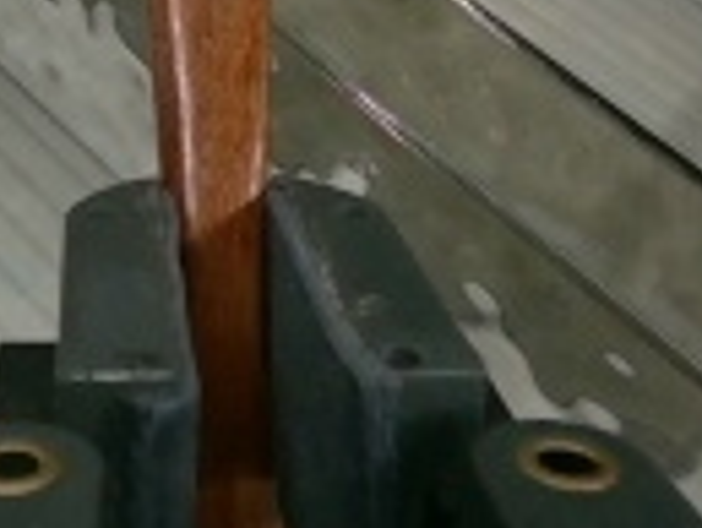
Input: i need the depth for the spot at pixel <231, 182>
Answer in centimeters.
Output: 9.5 cm
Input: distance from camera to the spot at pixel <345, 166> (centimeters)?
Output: 22.5 cm
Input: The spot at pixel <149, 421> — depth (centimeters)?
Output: 7.3 cm
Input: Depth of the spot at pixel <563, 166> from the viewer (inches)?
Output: 9.6 in
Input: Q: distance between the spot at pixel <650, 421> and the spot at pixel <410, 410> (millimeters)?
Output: 145 mm
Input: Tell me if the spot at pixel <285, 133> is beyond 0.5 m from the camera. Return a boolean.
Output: False
